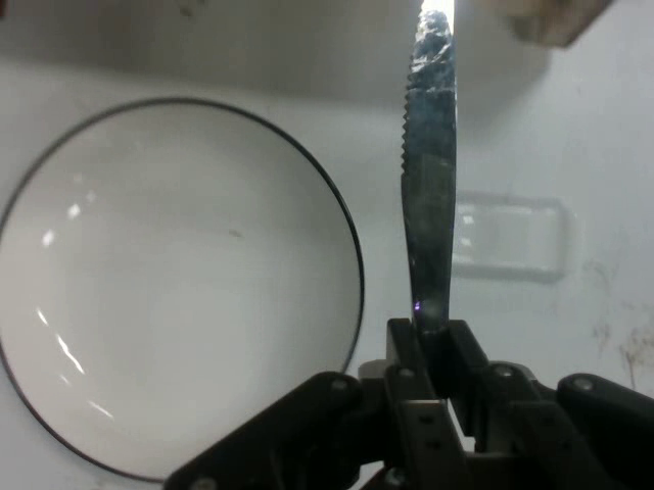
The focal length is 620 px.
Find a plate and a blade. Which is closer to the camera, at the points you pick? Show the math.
Plate: pixel (182, 265), depth ≈ 31.9 cm
Blade: pixel (430, 127), depth ≈ 16.9 cm
Comparison: 16.9 < 31.9
Closer: blade
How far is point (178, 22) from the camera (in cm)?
32.8
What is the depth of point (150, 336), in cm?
31.7
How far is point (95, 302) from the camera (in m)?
0.32
